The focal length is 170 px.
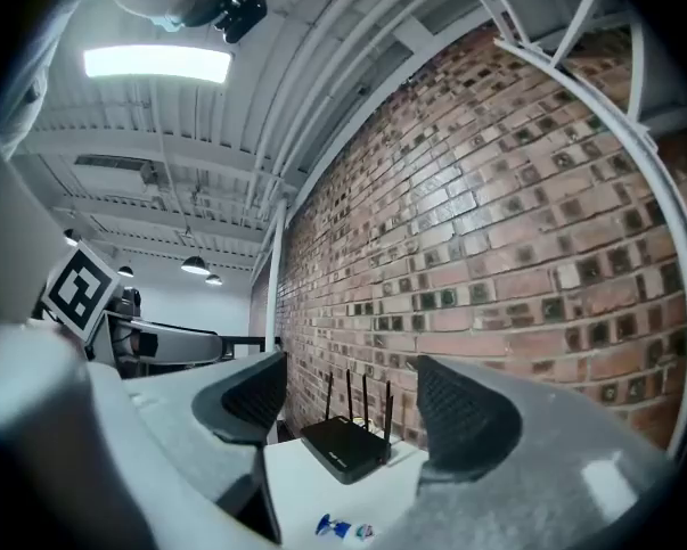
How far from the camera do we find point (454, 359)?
35.4 cm

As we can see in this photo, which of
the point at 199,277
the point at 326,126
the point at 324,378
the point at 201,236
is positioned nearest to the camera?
the point at 324,378

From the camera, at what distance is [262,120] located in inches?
49.29

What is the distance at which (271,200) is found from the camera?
6.373ft

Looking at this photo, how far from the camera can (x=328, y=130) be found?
1471mm

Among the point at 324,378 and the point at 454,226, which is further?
the point at 324,378

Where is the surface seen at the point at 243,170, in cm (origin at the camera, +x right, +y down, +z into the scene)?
(-107.2, -109.8, 151.3)

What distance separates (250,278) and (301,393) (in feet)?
15.544

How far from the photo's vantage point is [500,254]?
296 millimetres

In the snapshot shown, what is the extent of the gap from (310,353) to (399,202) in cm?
98.8

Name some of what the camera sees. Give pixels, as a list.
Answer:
- little (345, 445)

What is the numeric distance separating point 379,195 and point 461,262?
455 mm

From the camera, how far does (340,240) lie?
0.913 m

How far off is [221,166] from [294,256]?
4.139ft

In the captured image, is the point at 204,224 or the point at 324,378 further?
the point at 204,224

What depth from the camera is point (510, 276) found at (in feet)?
0.899

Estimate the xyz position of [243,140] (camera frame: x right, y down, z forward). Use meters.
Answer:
(-1.114, -1.456, 1.444)

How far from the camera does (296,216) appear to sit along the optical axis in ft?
5.923
